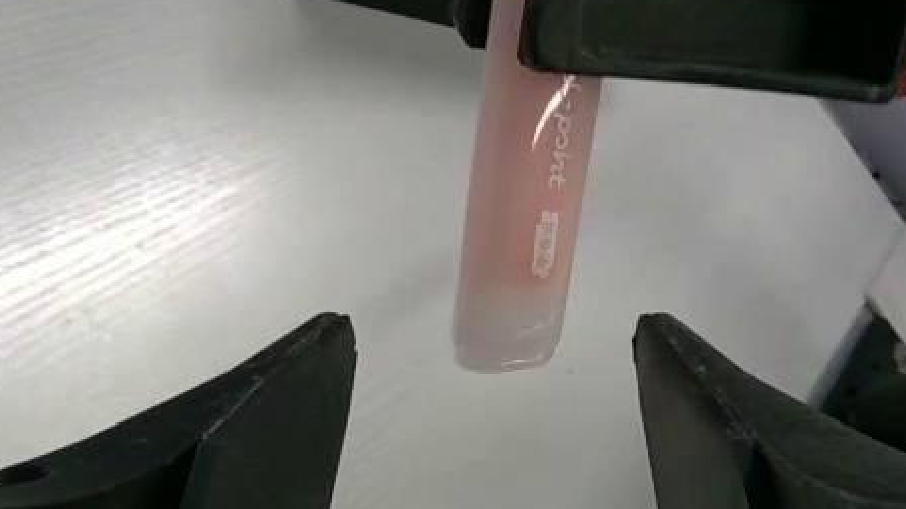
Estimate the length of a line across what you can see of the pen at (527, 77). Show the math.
Real size ≈ 2.1 cm
Endpoints: (484, 72), (600, 86)
Size in the image = √((600 − 484)² + (86 − 72)²) = 117 px
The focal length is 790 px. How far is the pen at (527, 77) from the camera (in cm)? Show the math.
Distance from the camera = focal length × real size ÷ size in the image = 790 × 2.1 ÷ 117 = 14.2 cm
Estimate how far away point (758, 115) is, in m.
0.596
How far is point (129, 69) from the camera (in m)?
0.314
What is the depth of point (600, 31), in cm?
12.9
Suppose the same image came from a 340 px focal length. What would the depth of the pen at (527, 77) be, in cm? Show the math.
Distance from the camera = focal length × real size ÷ size in the image = 340 × 2.1 ÷ 117 = 6.1 cm
